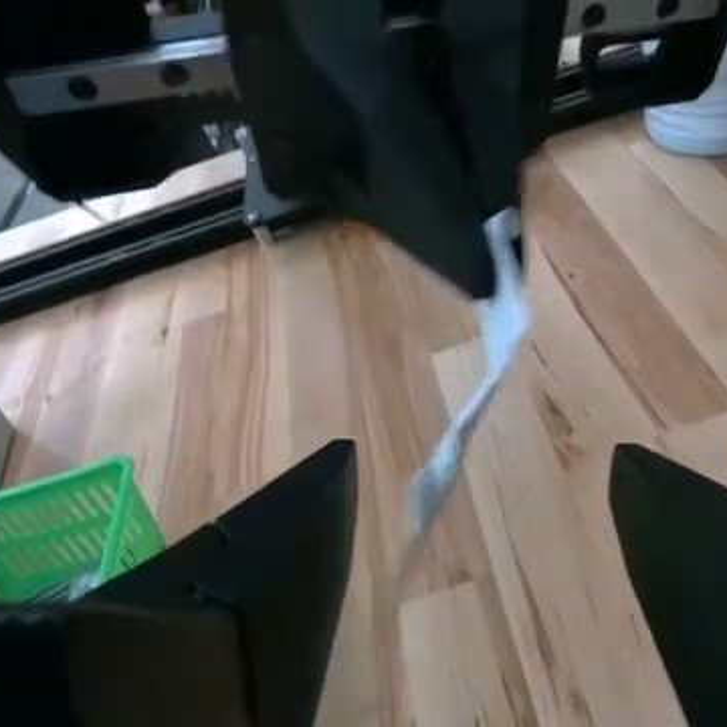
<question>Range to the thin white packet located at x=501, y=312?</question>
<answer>11.0 centimetres</answer>
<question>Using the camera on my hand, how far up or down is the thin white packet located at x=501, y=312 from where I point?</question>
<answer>up: 2.7 centimetres</answer>
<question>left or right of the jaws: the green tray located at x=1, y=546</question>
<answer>left</answer>
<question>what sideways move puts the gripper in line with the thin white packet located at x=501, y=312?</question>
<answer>right: 0.2 centimetres</answer>
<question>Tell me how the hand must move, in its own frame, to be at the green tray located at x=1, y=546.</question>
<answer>left: 22.3 centimetres; down: 13.7 centimetres; forward: 17.5 centimetres</answer>
